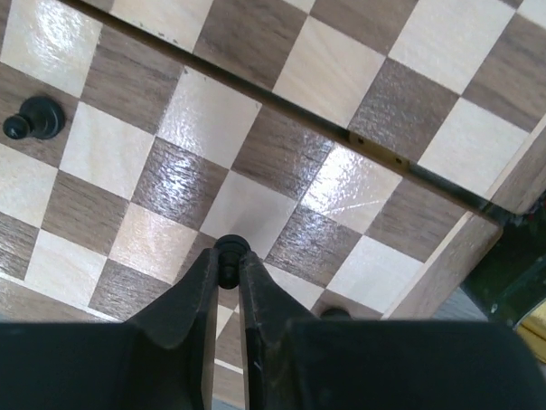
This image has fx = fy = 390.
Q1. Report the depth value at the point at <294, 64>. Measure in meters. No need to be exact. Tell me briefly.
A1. From the viewpoint of this photo, the point at <294, 64> is 0.14 meters away.

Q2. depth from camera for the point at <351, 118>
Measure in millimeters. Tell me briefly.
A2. The point at <351, 118> is at a depth of 146 millimeters.

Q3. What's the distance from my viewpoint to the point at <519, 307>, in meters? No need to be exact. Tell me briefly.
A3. The camera is separated from the point at <519, 307> by 0.15 meters.

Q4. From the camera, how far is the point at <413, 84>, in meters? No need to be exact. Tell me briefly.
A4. The range from the camera to the point at <413, 84> is 0.14 meters.

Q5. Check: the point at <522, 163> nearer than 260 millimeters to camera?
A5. Yep

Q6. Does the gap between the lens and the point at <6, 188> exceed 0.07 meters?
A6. Yep

